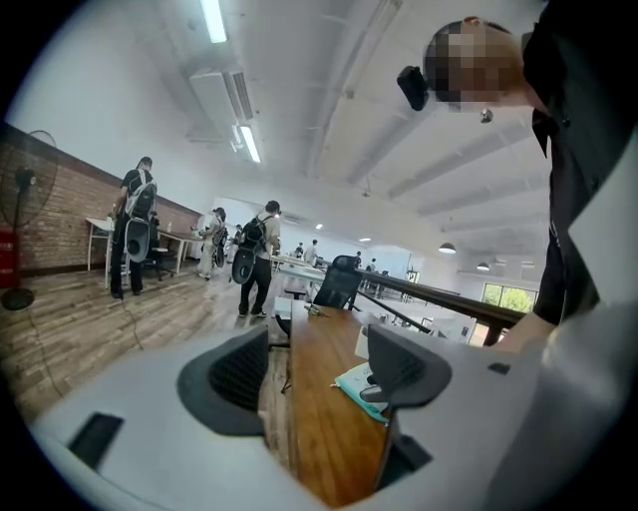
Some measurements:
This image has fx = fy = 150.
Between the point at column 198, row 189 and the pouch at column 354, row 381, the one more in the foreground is the pouch at column 354, row 381.
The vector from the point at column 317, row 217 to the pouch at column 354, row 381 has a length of 4.2 m.
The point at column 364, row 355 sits 0.5 m from the camera.
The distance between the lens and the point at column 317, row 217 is 4.3 m.
